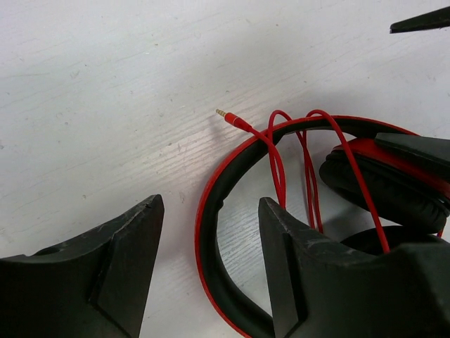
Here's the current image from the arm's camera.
Right now, the headphones is 12.4 centimetres from the gripper tips.
